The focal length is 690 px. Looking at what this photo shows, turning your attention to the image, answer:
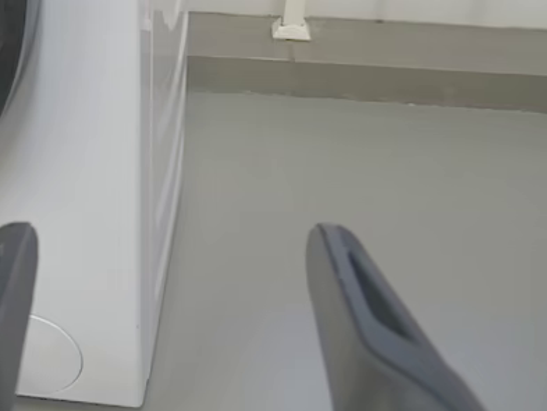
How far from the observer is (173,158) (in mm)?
676

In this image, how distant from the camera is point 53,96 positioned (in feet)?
1.395

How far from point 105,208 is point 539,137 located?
2.569ft

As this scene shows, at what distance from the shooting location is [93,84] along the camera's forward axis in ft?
1.383

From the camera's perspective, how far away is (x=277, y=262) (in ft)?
2.585

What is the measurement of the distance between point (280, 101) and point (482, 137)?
0.298 meters

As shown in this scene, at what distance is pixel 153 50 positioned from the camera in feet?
1.516

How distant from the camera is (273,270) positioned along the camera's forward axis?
77.6 centimetres

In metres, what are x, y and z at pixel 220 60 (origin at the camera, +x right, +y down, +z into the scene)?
(-0.074, -0.206, 0.961)

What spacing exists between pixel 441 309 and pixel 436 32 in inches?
20.23

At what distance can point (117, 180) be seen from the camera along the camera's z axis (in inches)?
18.17

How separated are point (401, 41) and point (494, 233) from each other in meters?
0.344

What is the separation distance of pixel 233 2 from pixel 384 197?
360 millimetres

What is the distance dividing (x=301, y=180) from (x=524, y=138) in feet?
1.189

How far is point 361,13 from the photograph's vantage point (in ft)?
3.514

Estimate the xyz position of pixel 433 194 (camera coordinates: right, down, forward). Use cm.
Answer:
(20.0, -1.7, 92.8)

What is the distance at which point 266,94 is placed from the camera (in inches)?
42.55

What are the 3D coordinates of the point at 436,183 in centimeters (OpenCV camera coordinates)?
(20.8, -3.2, 94.4)
